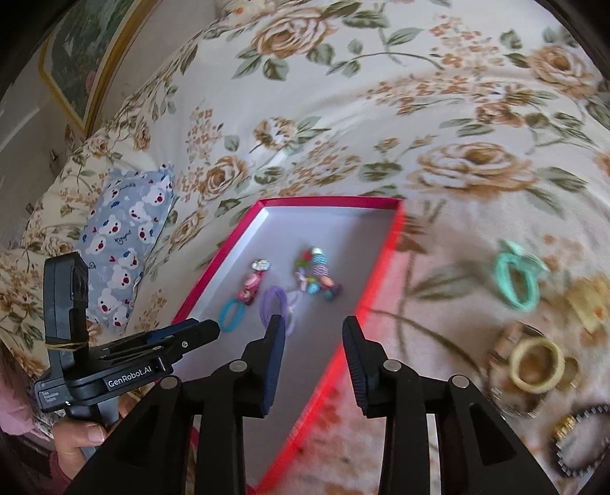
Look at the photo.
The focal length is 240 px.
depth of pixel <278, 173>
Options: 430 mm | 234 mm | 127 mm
430 mm
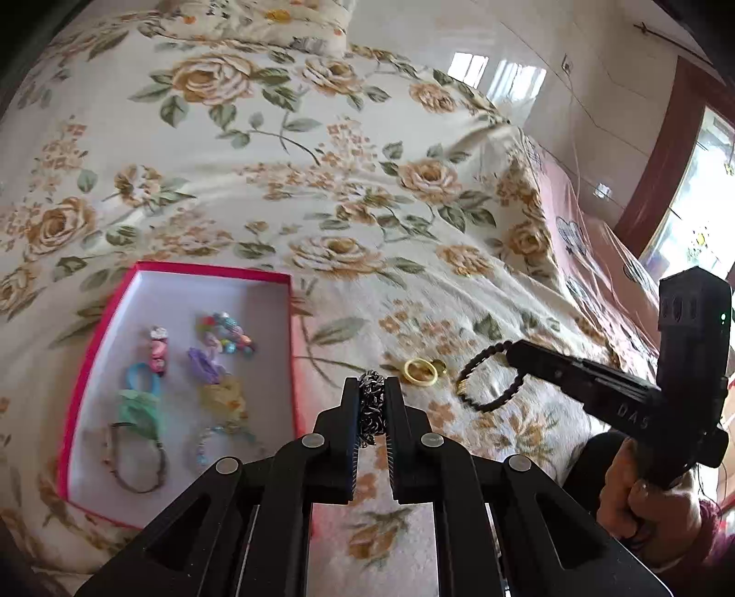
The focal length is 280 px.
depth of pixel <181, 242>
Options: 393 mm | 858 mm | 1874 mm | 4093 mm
393 mm
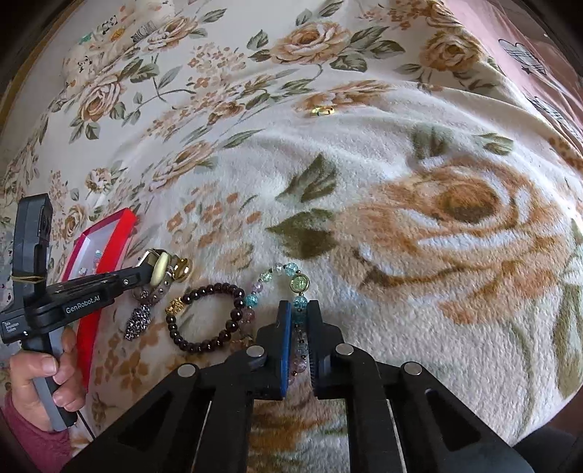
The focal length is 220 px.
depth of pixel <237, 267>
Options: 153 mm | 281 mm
153 mm
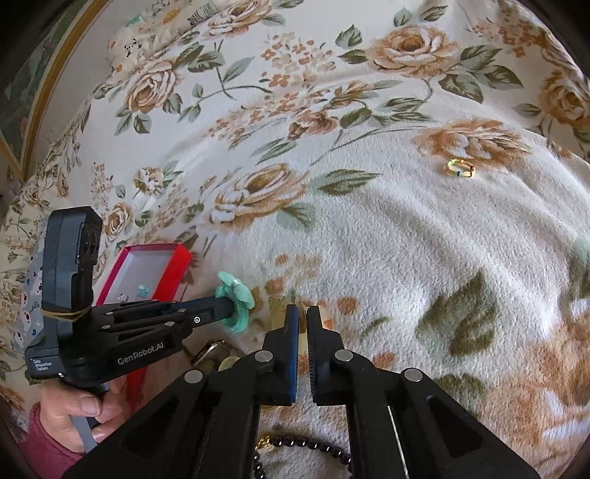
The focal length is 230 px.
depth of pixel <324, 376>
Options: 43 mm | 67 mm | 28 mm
67 mm
